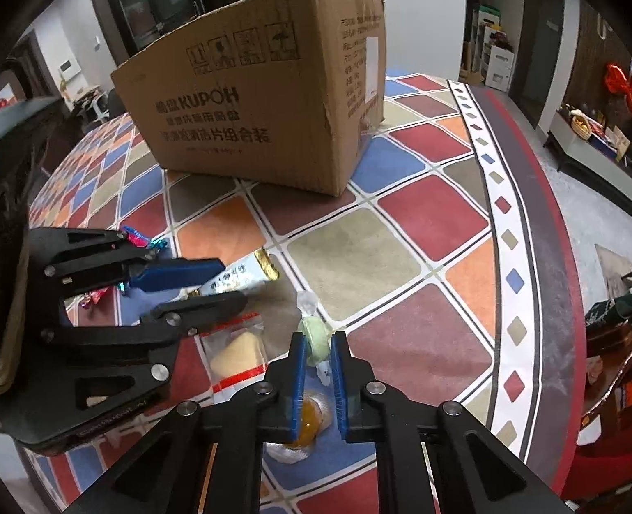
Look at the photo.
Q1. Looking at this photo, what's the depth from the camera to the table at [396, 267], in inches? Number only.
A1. 6.2

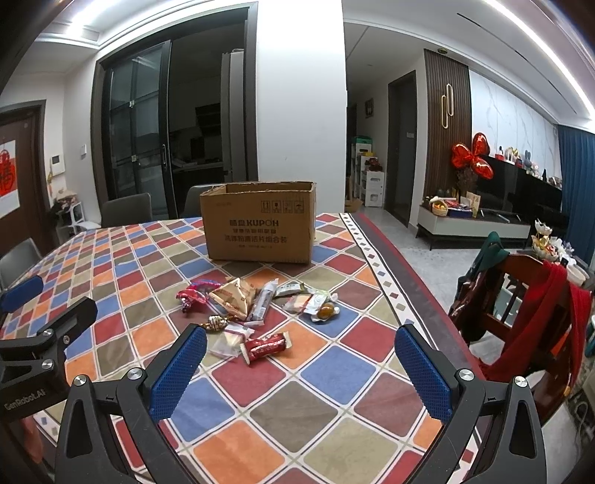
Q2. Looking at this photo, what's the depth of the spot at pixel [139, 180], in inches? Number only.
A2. 59.2

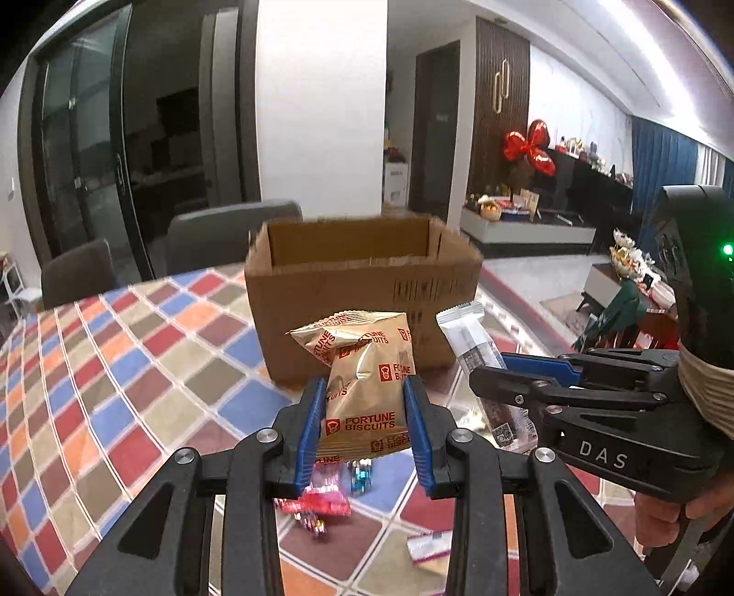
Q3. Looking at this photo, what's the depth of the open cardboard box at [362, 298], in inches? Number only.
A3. 10.2

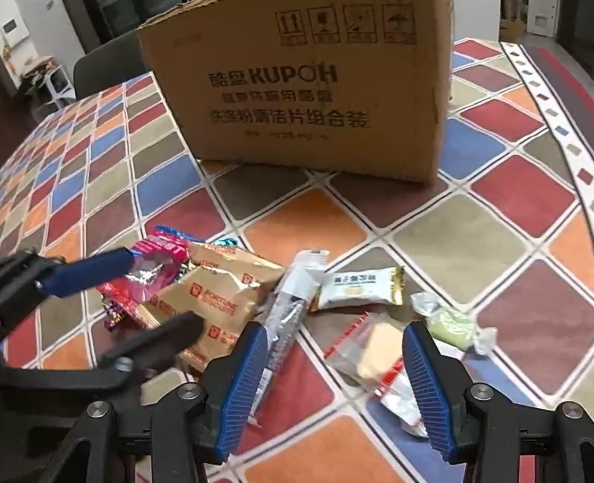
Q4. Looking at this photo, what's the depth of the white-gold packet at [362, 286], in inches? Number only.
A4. 7.0

